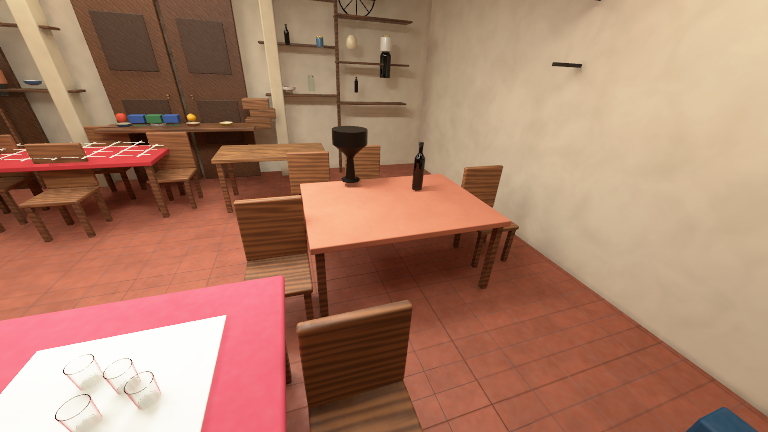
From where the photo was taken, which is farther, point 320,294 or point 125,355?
point 320,294

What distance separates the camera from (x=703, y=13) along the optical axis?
1.713 meters

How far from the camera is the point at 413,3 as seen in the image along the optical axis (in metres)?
4.574

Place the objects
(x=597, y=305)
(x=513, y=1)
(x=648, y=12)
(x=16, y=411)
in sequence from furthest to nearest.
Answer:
1. (x=513, y=1)
2. (x=597, y=305)
3. (x=648, y=12)
4. (x=16, y=411)

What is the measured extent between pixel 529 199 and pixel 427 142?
2.648 m

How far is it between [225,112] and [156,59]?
0.977 m

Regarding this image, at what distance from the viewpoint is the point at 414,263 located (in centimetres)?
281.8

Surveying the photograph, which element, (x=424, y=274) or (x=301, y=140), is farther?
(x=301, y=140)

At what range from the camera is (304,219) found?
2.025 m

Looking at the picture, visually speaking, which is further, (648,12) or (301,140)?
(301,140)

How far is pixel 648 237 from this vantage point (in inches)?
83.11

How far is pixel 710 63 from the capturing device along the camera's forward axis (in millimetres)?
1708

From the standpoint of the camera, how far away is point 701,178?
5.908 ft

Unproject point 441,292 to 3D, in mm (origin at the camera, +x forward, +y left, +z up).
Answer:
(2461, -512, -681)

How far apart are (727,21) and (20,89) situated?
680.4 centimetres

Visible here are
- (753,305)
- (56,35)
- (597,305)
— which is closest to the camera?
(753,305)

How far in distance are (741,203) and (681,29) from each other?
1175 mm

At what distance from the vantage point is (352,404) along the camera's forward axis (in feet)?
3.929

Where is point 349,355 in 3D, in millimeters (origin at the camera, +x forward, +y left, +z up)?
(1087, 136, -549)

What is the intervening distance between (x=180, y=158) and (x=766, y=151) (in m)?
5.301

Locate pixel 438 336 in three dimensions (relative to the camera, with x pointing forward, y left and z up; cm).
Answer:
(204.8, -40.4, -89.3)

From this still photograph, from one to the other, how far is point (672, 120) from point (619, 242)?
0.967 meters

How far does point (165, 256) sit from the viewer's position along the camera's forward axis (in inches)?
108.27
